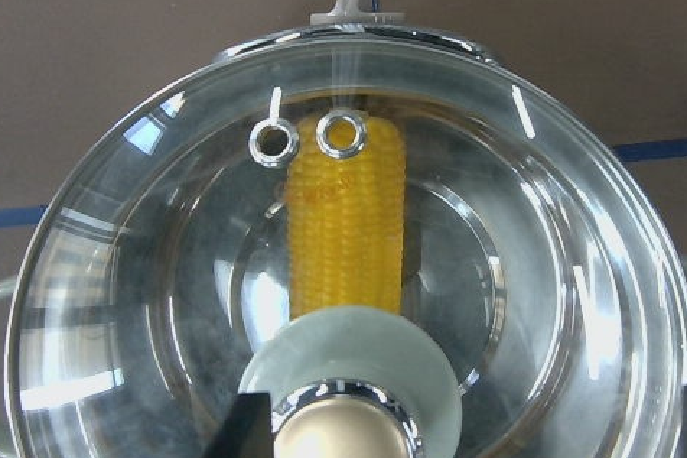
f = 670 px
Q1. What planar move lines the claw up with the lid at (x=352, y=162), no forward motion? Answer in inches.
A1. Left 1.6 inches, up 1.8 inches.

Q2. Which side would I find the corn at (x=342, y=201) on relative to my fingers, left or right?
A2. Left.

Q3. What's the depth to the corn at (x=342, y=201)? Answer in inches.
A3. 10.6 inches.

Q4. Tell me the distance from the camera to the lid at (x=352, y=162). Answer in inches.
A4. 10.4 inches.

